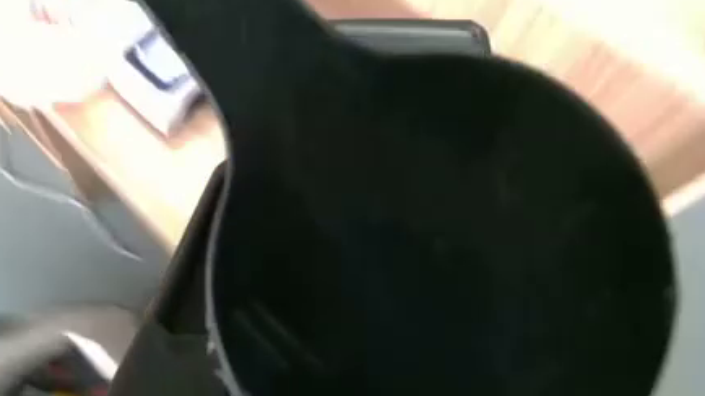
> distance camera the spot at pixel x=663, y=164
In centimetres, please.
Somewhere near 61.4 cm.
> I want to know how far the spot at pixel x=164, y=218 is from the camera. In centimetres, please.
Roughly 55.8 cm from the viewpoint.
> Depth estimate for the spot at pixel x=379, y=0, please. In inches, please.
About 31.3 in from the camera.
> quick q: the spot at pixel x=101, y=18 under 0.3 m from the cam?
No
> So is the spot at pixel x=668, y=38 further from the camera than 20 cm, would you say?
Yes
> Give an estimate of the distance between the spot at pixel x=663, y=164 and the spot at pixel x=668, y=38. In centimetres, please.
The distance is about 20.0 cm.
